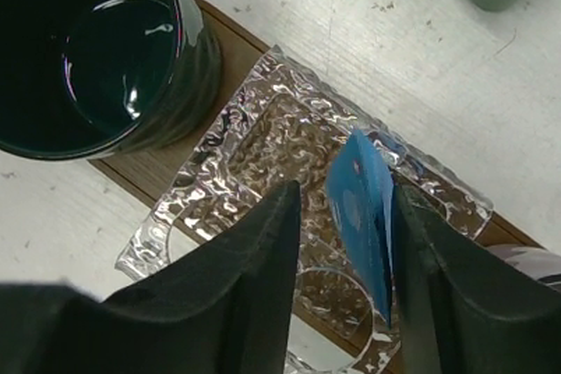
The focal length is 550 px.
> So is the dark green mug left of the fingers, or right of them? Tell me briefly.
left
> depth from camera for the wooden tray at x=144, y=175
Give it in centimeters. Tell me briefly.
Around 28 centimetres.
> Must the jaws be moved left so they line up with the wooden tray? (Y/N)
Y
> how much further forward from the jaw tips to the dark green mug
Give it in centimeters. Tell me briefly.
12 centimetres forward.
